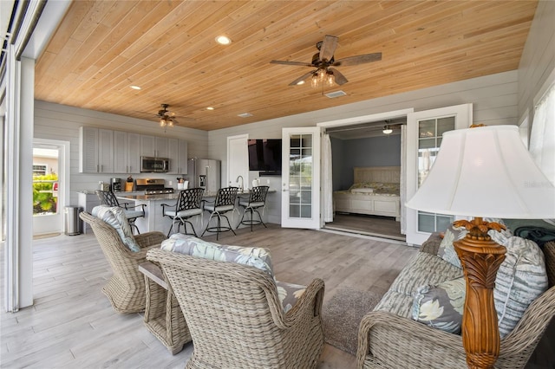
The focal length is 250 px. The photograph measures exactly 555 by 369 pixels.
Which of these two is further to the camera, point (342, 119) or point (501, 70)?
point (342, 119)

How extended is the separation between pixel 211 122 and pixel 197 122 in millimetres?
374

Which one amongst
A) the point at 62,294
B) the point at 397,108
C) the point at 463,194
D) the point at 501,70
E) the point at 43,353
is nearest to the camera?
the point at 463,194

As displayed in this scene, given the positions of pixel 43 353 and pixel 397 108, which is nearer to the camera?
pixel 43 353

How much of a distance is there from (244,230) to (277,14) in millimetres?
4265

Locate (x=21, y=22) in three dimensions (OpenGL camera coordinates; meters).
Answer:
(-2.11, 1.34, -2.03)

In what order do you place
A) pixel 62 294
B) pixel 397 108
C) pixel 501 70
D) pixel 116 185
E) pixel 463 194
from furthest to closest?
pixel 116 185
pixel 397 108
pixel 501 70
pixel 62 294
pixel 463 194

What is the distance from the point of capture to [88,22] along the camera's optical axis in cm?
248

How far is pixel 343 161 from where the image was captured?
29.3 ft

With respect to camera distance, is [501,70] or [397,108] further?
[397,108]

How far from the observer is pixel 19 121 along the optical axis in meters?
2.21

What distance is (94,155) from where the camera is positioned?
18.2ft

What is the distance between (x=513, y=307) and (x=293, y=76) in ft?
11.7

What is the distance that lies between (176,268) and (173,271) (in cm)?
4

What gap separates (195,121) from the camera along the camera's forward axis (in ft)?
22.0

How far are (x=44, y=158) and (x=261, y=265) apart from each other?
651cm

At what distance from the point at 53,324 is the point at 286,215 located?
4.25 m

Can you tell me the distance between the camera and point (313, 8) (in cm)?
223

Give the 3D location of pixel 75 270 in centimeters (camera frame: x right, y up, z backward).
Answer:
(-258, -110, -314)

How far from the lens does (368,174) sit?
8422 mm

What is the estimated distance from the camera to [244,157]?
275 inches

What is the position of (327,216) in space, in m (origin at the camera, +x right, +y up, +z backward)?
(1.23, -0.78, -6.06)

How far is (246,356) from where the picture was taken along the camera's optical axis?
1.23m
